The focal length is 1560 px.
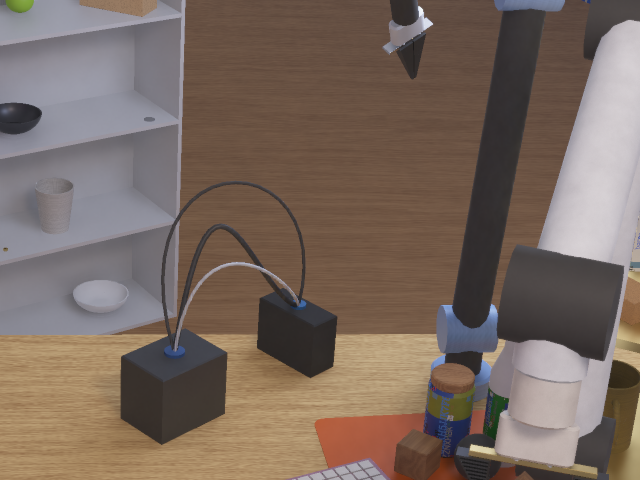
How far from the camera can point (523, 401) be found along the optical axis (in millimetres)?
1545

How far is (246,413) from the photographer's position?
2287 mm

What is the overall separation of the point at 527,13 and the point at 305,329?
62.3 cm

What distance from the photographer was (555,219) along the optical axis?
157.0cm

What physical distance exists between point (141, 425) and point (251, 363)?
0.836 ft

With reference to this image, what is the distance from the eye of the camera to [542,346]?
1.522 meters

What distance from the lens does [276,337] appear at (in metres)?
2.410

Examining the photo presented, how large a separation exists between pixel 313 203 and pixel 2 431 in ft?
7.555

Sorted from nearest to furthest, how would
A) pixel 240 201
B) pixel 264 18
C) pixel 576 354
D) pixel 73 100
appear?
pixel 576 354 < pixel 73 100 < pixel 240 201 < pixel 264 18

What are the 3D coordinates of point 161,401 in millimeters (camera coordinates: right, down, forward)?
(-220, 224, 2167)

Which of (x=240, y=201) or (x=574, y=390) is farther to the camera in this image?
(x=240, y=201)

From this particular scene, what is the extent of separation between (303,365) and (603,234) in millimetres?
906

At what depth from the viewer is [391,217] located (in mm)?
4388

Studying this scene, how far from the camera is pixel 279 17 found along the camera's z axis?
5.869 metres

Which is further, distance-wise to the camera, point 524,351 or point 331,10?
point 331,10

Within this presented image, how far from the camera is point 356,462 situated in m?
2.167

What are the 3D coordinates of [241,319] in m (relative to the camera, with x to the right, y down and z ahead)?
(-0.192, 0.195, 3.820)
